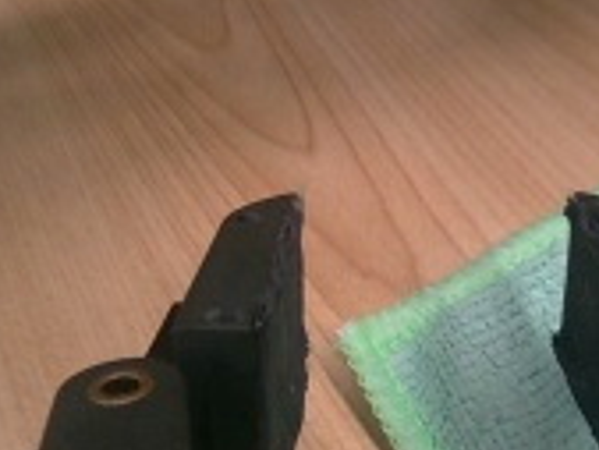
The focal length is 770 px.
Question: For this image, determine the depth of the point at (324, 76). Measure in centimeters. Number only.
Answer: 16.7

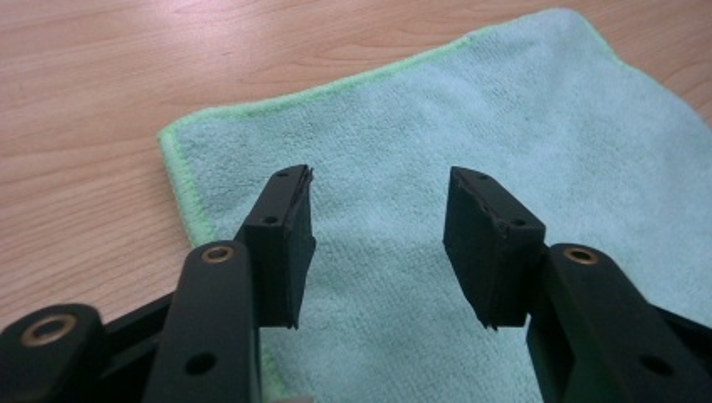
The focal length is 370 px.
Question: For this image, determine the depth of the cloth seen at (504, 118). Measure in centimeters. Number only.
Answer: 17.3

